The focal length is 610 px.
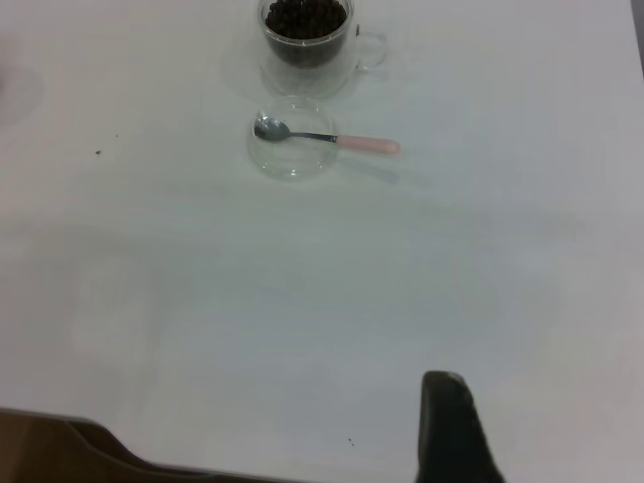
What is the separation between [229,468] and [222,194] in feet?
0.763

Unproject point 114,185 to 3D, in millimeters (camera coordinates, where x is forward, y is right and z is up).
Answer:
(553, -182, 55)

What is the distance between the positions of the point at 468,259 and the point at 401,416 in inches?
5.66

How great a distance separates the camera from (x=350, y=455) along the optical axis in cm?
44.1

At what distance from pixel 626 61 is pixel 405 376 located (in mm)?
394

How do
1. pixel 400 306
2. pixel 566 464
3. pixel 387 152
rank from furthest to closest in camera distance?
pixel 387 152
pixel 400 306
pixel 566 464

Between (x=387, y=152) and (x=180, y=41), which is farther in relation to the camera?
(x=180, y=41)

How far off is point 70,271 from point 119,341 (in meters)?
0.080

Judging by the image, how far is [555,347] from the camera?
475mm

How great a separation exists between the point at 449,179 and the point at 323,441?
25.3cm

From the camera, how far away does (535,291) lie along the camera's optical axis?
49.7cm

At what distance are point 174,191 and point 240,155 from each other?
0.227 ft

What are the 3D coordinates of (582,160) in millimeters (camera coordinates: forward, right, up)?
(555, 238, 78)

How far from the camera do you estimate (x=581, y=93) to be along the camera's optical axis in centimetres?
59.1

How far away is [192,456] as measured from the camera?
444 millimetres

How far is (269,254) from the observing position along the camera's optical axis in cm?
51.8

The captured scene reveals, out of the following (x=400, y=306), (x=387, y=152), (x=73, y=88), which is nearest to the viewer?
(x=400, y=306)

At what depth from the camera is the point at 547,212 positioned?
0.531 metres

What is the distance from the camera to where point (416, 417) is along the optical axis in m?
0.453

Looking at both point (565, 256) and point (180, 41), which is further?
point (180, 41)

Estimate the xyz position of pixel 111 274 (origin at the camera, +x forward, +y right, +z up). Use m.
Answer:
(0.513, -0.171, -0.023)

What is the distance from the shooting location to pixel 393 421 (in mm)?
452

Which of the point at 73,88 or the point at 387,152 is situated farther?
the point at 73,88
